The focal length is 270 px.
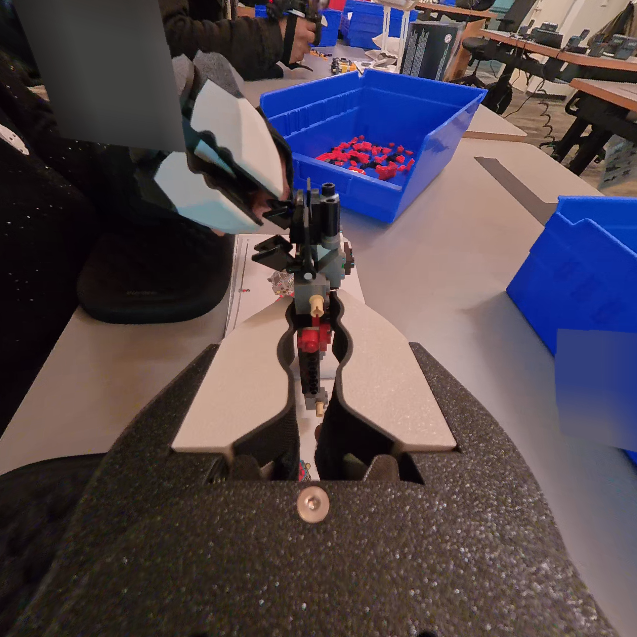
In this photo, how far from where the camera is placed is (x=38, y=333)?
0.20 meters

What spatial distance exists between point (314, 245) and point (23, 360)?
0.747ft

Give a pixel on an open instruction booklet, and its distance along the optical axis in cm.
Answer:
(253, 295), 26.0 cm

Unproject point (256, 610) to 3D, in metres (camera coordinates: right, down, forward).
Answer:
(-0.009, 0.042, 0.039)

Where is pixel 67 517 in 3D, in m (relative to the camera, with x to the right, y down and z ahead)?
(-0.126, 0.100, 0.136)

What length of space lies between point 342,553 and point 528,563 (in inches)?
1.25

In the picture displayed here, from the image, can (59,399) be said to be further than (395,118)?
No

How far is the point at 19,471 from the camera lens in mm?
148

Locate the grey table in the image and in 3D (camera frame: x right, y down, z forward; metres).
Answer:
[431,274], at (0.129, -0.051, 0.309)

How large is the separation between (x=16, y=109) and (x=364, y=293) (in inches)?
13.35

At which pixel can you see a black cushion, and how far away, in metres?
[145,274], 0.239 metres

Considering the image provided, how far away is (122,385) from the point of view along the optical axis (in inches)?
7.77

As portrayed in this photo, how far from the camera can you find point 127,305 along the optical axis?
0.725 ft

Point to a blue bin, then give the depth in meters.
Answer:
(379, 110), 0.497 meters

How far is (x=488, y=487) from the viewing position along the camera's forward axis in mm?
56

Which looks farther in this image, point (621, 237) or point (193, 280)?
point (621, 237)

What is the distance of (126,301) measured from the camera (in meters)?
0.22

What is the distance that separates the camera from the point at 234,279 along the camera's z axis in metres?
0.27

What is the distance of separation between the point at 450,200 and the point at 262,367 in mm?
451

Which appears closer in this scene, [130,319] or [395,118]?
[130,319]

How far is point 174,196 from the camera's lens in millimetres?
153
